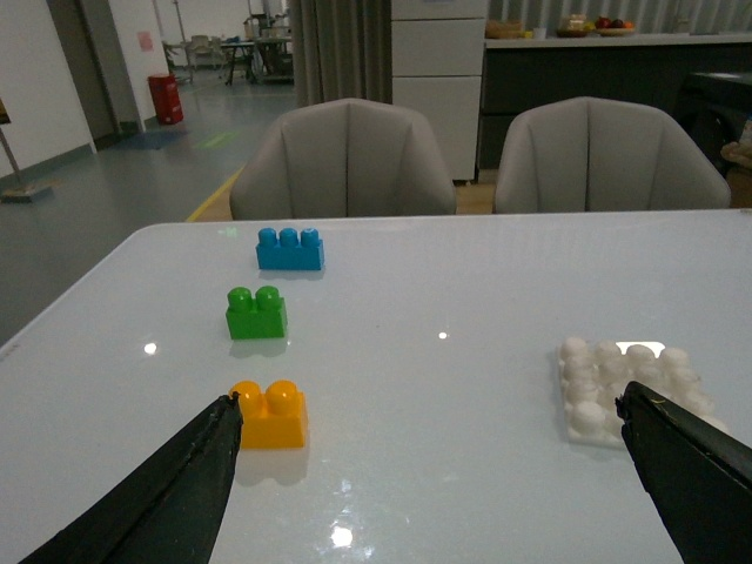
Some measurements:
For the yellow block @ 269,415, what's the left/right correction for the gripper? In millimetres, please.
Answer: 98 millimetres left
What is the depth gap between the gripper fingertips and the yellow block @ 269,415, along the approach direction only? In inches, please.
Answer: ~8.3 inches
